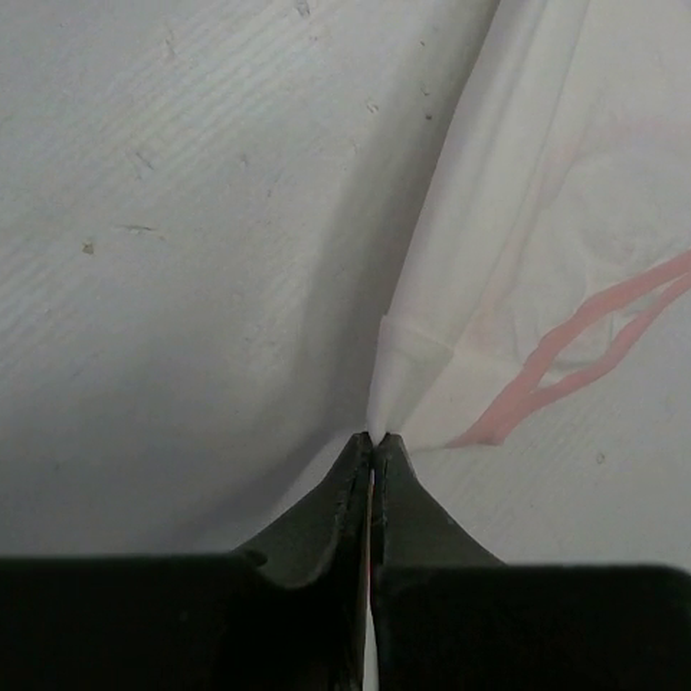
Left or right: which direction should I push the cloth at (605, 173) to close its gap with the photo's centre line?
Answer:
Left.
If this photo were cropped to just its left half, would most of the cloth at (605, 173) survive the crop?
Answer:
No.
